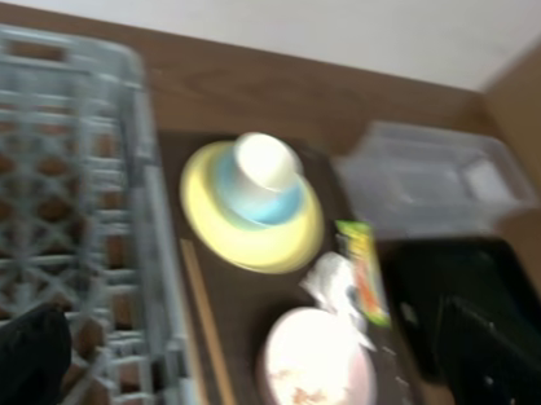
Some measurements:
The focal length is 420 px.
On which side, left or right, of the fingers is the yellow plate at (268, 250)?
=> right
On which side, left or right, of the fingers is the light blue bowl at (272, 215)?
=> right
Tell me how much farther the gripper must advance to line up with the light blue bowl. Answer in cm.
=> 35.2
What's the distance from my viewpoint to the yellow plate? Answer in cm.
=> 51.3
